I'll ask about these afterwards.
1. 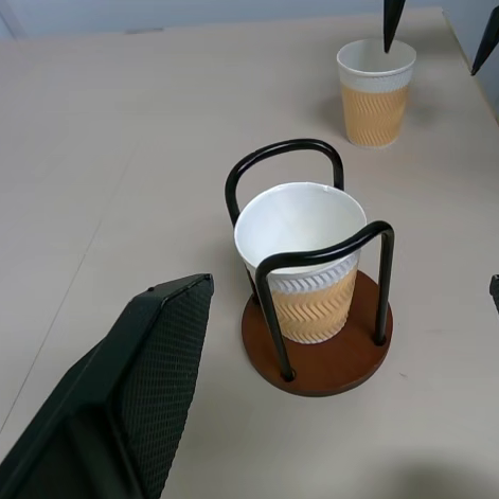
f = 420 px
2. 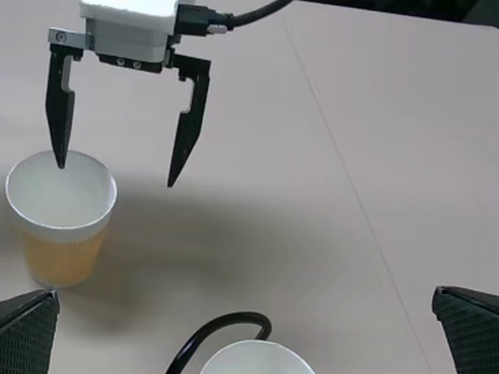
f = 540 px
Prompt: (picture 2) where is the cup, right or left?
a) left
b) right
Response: a

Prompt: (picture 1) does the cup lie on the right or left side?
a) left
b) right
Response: b

